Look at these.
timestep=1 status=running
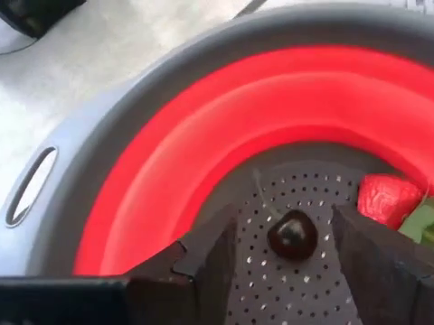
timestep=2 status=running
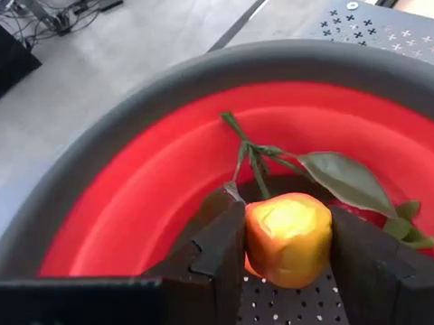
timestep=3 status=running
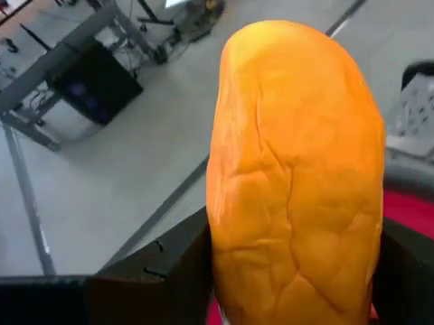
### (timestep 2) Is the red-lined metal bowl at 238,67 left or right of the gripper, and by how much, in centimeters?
left: 2.0 cm

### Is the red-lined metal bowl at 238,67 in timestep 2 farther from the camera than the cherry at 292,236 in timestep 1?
no

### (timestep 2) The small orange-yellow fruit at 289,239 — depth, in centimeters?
around 8.6 cm

